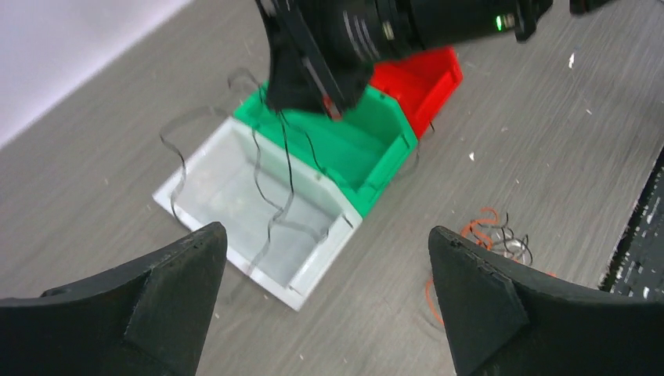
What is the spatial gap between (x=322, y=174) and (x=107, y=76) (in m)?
0.39

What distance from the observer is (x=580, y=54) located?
1.644 ft

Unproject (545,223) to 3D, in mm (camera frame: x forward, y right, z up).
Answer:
(402, 256, -40)

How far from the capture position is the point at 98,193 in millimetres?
427

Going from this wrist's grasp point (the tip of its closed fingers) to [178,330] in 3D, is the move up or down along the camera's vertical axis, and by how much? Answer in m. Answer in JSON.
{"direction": "down", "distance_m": 0.025}

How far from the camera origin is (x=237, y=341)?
0.36 m

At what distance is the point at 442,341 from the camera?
0.35m

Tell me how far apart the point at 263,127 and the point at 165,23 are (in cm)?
32.9

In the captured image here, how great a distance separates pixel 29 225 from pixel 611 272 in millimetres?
693

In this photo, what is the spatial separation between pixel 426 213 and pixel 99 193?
41.2 centimetres

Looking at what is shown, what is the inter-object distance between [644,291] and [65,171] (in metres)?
0.71

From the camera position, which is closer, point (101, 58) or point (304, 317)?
point (304, 317)

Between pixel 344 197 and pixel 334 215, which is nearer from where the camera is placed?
pixel 344 197

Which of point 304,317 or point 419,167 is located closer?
point 304,317

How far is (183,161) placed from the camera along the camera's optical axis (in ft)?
1.45

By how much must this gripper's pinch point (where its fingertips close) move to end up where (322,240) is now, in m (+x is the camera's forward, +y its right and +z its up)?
(0.204, -0.007, -0.035)

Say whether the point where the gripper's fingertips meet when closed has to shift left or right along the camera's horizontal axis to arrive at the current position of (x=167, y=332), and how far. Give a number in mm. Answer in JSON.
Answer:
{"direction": "left", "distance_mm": 45}

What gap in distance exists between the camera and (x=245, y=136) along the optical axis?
1.208 feet

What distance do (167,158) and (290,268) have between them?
0.22 metres

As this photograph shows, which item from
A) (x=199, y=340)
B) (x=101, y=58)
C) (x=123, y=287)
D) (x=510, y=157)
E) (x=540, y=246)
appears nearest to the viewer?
(x=123, y=287)

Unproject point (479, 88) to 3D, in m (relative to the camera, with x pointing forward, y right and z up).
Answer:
(0.480, 0.211, 0.145)

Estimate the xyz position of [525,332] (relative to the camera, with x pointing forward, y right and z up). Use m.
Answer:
(0.075, 0.043, -0.032)

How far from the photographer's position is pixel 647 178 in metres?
0.42

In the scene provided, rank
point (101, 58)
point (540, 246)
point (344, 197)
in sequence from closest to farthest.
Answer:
point (344, 197)
point (540, 246)
point (101, 58)

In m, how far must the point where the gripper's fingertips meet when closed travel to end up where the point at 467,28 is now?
0.12

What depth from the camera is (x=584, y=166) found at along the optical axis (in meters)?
0.43

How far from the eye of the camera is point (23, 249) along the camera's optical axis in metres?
0.40
